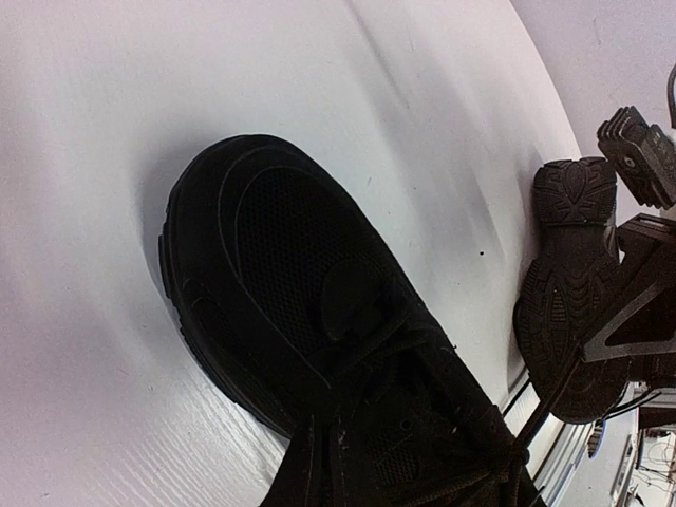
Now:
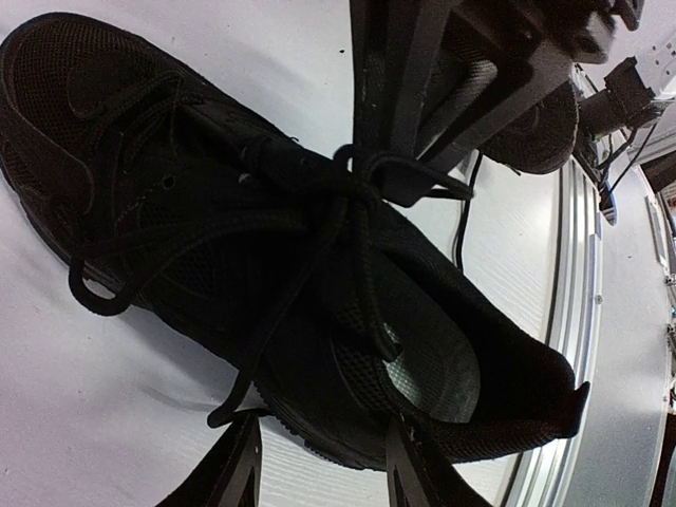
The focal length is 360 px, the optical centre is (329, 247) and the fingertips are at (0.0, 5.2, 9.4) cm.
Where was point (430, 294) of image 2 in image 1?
out of view
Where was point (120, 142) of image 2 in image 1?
[367, 376]
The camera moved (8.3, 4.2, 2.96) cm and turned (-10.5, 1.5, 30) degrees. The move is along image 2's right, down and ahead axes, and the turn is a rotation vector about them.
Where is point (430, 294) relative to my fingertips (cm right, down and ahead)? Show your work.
In image 1: out of view, so can't triangulate
Depth by eye ≈ 10.8 cm
Right of the camera = (x − centre x) × depth / focal length = (430 − 329) × 10.8 / 360 = 3.0 cm
Down from the camera = (y − centre y) × depth / focal length = (294 − 247) × 10.8 / 360 = 1.4 cm
Offset = (right, down, depth) − fingertips = (3.0, 1.4, 10.8) − (0.0, 5.2, 9.4) = (3.0, -3.8, 1.4) cm
Between the fingers? no
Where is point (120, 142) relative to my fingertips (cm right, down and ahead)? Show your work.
In image 1: (367, 376)
Lens distortion: too large to triangulate
Depth by eye ≈ 9.1 cm
Right of the camera ≈ -6.1 cm
Down from the camera ≈ -3.1 cm
Offset = (right, down, depth) − fingertips = (-6.1, -3.1, 9.1) − (0.0, 5.2, 9.4) = (-6.1, -8.3, -0.3) cm
Between the fingers? no
